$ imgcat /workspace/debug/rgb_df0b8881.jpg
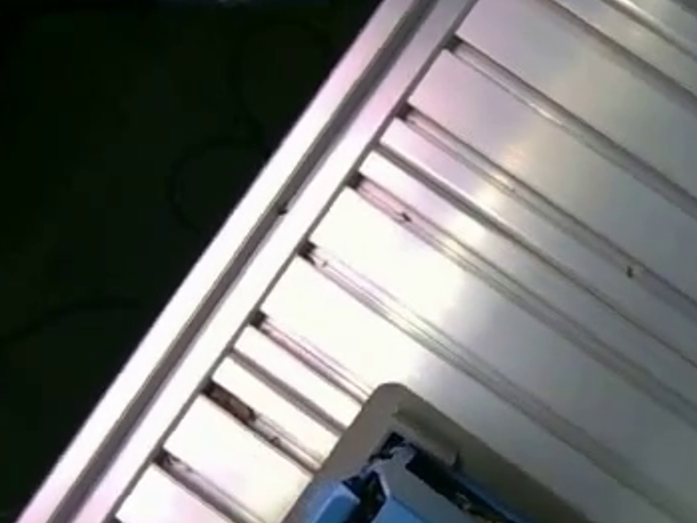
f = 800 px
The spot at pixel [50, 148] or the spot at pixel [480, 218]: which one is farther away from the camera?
the spot at pixel [50, 148]

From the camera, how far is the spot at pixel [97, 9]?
130.5cm

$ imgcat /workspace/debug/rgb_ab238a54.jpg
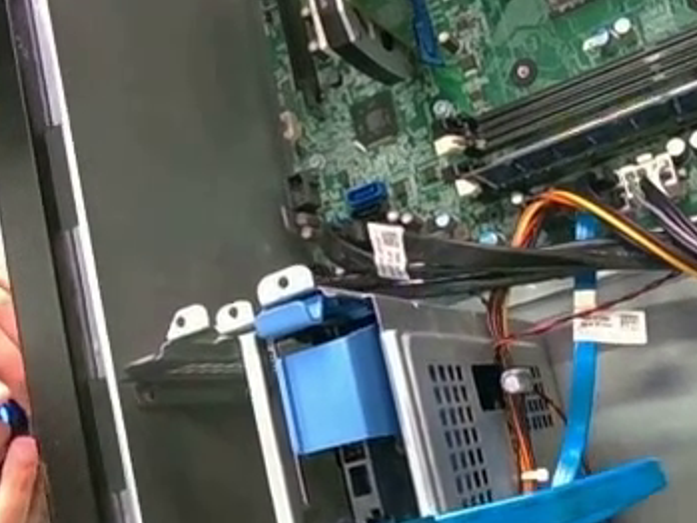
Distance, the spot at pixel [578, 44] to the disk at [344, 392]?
19.9cm

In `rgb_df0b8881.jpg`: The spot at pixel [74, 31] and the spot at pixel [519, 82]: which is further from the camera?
the spot at pixel [74, 31]

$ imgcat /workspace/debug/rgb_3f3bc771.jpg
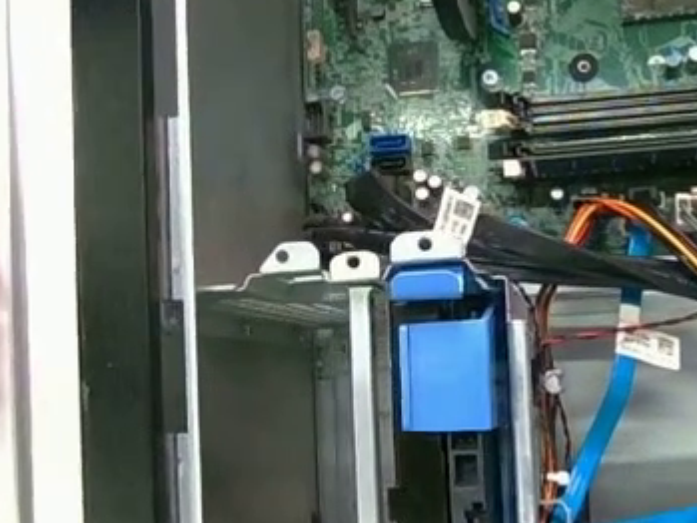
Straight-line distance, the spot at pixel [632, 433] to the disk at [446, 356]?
17.1cm

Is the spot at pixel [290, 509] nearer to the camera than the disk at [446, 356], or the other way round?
the disk at [446, 356]

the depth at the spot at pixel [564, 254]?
25.9cm

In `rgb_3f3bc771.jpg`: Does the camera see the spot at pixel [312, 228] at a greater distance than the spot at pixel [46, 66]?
no

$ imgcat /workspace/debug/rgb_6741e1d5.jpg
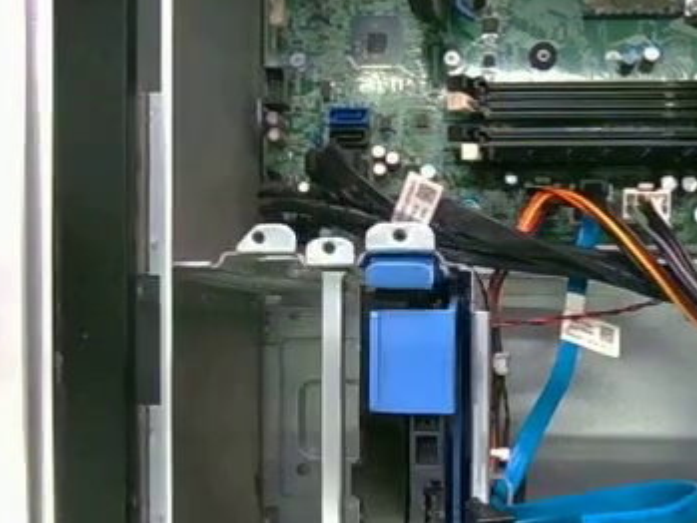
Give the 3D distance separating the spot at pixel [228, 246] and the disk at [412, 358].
12.1cm

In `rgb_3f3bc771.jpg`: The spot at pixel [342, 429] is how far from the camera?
34.9cm

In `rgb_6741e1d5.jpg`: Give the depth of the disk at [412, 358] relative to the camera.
19.9cm

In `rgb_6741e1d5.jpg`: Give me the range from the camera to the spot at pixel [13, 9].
41.1cm

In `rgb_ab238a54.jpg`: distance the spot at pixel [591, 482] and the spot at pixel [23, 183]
18.2cm

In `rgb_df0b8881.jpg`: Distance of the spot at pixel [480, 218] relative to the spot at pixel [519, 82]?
6.7cm

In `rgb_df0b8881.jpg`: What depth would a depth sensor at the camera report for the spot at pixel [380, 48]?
38.7cm

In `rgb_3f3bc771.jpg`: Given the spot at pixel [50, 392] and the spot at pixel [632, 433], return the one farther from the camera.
the spot at pixel [50, 392]

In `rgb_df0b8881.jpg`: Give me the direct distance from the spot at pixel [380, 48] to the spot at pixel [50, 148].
104.4cm

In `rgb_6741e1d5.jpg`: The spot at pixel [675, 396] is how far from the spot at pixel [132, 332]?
24.3cm

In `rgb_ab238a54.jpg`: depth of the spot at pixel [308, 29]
39.3cm

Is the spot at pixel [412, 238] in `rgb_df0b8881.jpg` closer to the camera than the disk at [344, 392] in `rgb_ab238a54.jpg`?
no

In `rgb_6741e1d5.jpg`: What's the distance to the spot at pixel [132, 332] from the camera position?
19.9cm

